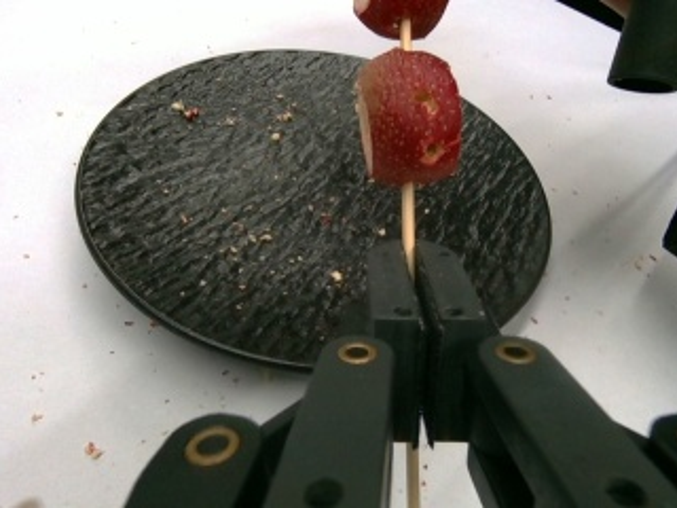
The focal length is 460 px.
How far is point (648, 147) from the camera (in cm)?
31.4
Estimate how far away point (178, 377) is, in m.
0.160
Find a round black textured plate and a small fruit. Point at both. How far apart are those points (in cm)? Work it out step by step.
Round black textured plate: at (235, 216), depth ≈ 19.8 cm
Small fruit: at (407, 92), depth ≈ 9.3 cm
Gap across the image ≈ 6.5 cm
Depth gap = 19.8 - 9.3 = 10.5 cm
Distance = √(gap across the image² + depth gap²) = √(6.5² + 10.5²) = 12.3 cm
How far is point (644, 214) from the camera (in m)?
0.263
